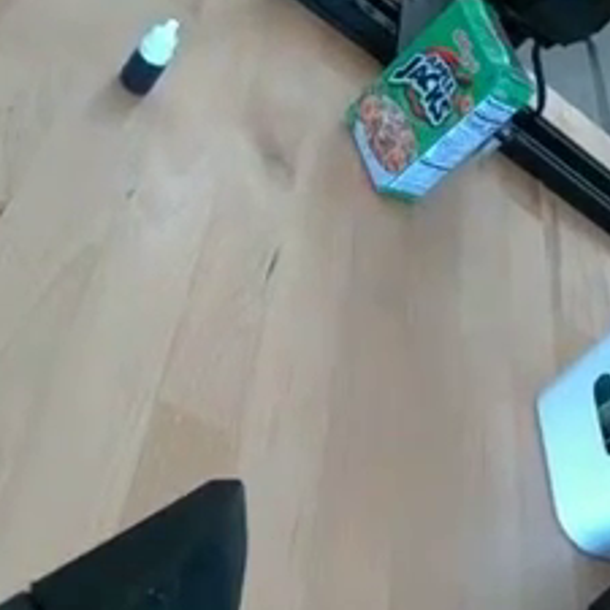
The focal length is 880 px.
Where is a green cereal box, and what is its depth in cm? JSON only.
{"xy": [448, 93], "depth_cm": 58.0}
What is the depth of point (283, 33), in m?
0.646
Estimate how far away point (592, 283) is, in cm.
76.7
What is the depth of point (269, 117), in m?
0.582
